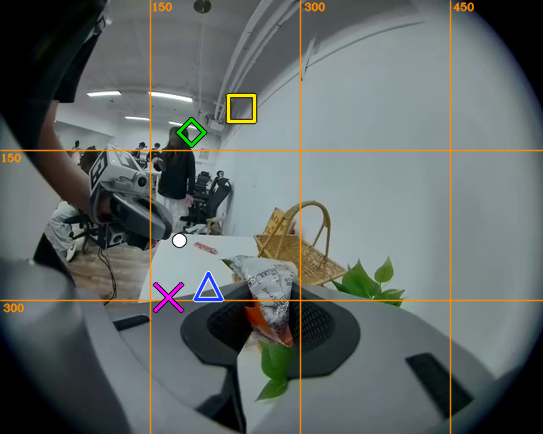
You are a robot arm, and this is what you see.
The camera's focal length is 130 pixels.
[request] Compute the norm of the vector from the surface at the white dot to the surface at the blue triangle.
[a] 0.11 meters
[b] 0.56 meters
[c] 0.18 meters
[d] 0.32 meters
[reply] [d] 0.32 meters
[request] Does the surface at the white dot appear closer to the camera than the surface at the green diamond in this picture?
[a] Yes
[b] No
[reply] [a] Yes
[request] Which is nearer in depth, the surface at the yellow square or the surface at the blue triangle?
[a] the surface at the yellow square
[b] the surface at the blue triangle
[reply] [b] the surface at the blue triangle
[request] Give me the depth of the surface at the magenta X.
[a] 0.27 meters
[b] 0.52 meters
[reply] [a] 0.27 meters
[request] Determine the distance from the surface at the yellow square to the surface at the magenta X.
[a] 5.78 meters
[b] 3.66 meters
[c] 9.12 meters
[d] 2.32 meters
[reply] [b] 3.66 meters
